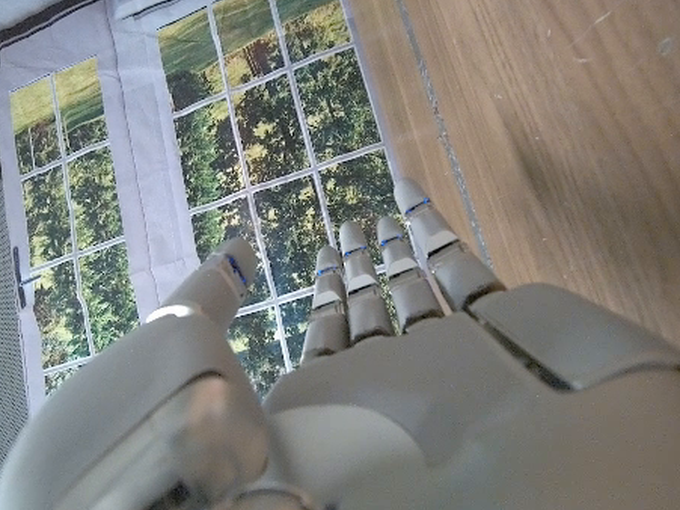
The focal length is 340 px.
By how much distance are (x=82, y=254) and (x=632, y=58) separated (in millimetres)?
803

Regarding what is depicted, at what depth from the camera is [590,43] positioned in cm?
12.5

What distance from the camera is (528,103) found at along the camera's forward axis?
6.73 inches

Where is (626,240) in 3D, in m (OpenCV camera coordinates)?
(0.110, -0.005, 0.132)

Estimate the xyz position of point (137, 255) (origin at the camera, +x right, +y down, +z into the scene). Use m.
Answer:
(-0.383, 0.002, 0.632)

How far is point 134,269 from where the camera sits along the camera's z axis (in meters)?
0.629

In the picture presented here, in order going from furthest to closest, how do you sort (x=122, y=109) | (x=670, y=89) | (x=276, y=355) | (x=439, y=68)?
(x=122, y=109)
(x=276, y=355)
(x=439, y=68)
(x=670, y=89)

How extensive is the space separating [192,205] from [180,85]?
23.0 centimetres

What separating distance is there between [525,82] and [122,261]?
27.24 inches

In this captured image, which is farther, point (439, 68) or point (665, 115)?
point (439, 68)

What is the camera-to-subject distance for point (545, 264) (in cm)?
19.3

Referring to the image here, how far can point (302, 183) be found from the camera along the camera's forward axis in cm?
60.6

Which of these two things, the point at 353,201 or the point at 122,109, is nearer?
the point at 353,201

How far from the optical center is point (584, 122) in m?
0.138

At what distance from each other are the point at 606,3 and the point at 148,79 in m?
0.778

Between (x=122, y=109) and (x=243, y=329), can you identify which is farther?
(x=122, y=109)

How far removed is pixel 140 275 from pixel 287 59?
18.24 inches

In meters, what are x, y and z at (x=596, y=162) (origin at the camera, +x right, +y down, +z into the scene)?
(0.101, -0.034, 0.136)

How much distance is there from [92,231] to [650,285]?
796 millimetres

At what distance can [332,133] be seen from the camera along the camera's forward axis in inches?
23.97

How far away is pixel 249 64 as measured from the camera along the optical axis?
651 mm

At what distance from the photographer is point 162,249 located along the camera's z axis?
0.627 metres

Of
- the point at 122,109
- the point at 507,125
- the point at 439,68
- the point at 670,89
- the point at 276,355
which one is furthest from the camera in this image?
the point at 122,109
